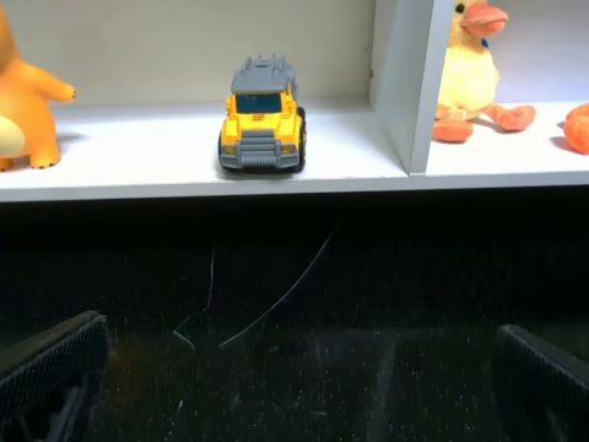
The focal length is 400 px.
Q: how far is the spot at pixel (350, 71) from the spot at pixel (376, 387) in real life
(Unit: m) Format: JSON
A: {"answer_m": 0.319}
Q: Could you check if the spot at pixel (366, 184) is closer to the camera than 0.4 m? Format: JSON
A: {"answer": true}
Q: Which is the far one, the spot at pixel (180, 255) or the spot at pixel (285, 87)? Format: JSON
A: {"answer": "spot at pixel (180, 255)"}
Q: How far off is the spot at pixel (376, 387) from whoever took this picture (m)? Format: JSON
A: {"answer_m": 0.255}
